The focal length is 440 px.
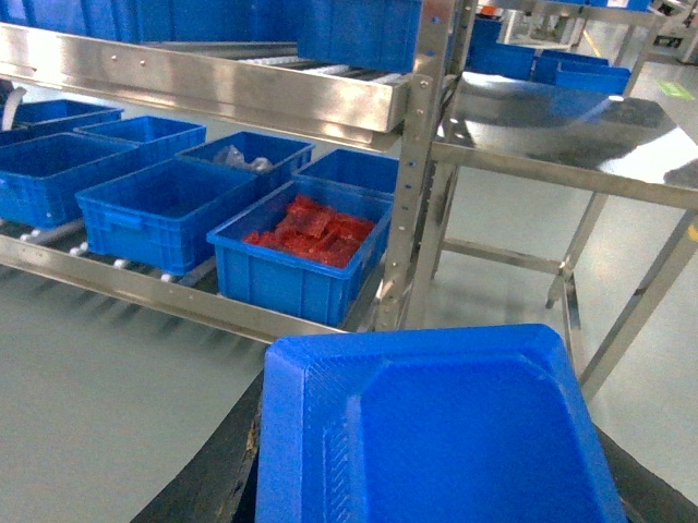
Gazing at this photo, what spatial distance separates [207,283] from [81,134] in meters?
0.909

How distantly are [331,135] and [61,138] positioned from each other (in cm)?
132.4

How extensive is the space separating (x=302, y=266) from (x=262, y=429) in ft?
2.902

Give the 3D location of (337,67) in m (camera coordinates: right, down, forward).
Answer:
(-0.052, -0.507, 1.074)

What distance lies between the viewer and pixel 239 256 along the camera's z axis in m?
1.000

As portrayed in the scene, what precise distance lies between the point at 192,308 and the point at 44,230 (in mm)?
562

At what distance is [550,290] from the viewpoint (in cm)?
169.0

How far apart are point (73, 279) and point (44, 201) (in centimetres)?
24.5

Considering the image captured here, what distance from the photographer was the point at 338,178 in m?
1.770

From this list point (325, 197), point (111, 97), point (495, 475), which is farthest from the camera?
point (325, 197)

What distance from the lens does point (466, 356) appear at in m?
0.067

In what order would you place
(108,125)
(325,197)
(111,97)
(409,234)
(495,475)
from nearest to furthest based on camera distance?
(495,475) < (111,97) < (409,234) < (325,197) < (108,125)

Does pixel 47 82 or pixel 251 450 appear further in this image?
pixel 47 82

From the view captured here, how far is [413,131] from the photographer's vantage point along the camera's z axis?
80.5cm

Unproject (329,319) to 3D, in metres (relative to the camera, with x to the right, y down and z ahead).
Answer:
(-0.066, 0.108, 1.012)

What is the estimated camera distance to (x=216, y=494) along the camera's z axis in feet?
0.203

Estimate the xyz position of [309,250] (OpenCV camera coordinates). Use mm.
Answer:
(-129, -60, 1150)

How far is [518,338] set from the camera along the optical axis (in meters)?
0.070

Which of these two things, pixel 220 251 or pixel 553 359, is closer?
pixel 553 359

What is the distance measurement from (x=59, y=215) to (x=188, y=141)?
2.193 ft

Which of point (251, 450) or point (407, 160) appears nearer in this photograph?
point (251, 450)

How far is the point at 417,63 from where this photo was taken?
73.1 cm

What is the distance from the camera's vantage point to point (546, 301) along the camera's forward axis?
1707 millimetres
